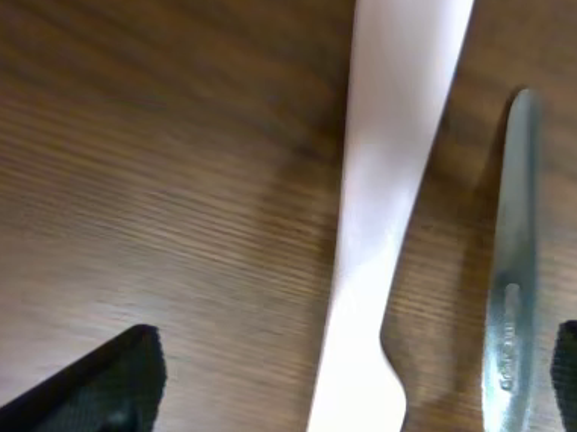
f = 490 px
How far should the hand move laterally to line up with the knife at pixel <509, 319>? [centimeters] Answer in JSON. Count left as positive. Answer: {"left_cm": -3.5}
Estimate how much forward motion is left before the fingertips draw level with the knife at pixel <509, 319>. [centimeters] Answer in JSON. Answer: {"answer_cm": 1.6}
